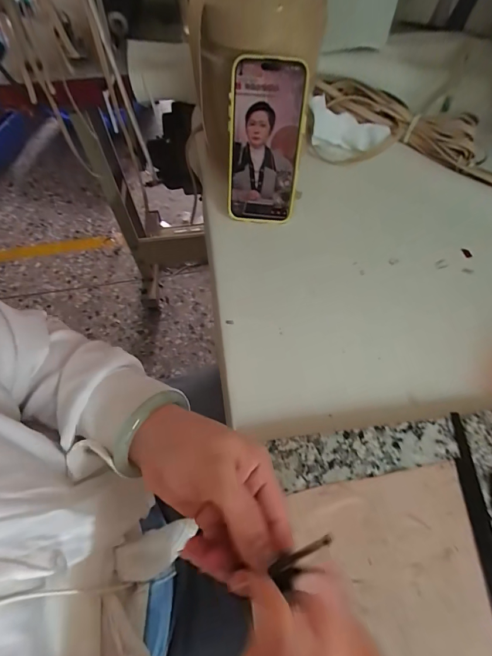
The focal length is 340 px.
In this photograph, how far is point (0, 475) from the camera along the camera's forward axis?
19.8 cm

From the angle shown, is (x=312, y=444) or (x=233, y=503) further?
(x=312, y=444)

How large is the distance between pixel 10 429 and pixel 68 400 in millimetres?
44

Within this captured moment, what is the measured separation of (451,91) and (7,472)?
0.672 m

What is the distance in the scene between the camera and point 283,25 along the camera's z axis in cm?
32.0

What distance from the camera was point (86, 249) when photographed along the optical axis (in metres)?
1.405

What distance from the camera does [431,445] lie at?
0.277m

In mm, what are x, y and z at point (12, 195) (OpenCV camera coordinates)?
(-1174, -666, 1686)

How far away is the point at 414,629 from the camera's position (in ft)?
0.730

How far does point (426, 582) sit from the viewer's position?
23.5cm

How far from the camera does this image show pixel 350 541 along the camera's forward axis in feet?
0.810

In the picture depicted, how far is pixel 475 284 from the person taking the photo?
378mm

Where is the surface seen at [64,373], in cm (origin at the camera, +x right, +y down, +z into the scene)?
(-15.4, 3.9, 28.6)

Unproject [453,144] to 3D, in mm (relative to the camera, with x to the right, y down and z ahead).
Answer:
(273, -242, 442)

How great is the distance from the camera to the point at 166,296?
1.276 meters

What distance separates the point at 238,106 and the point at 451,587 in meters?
0.455

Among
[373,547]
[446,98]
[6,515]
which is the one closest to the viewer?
[6,515]

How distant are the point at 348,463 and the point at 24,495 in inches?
9.02

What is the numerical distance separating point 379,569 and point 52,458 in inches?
9.99

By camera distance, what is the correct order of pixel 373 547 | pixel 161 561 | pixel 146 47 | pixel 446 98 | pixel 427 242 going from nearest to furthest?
pixel 373 547
pixel 161 561
pixel 427 242
pixel 446 98
pixel 146 47

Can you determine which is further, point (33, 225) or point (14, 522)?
point (33, 225)

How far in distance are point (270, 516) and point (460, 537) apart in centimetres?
15.2
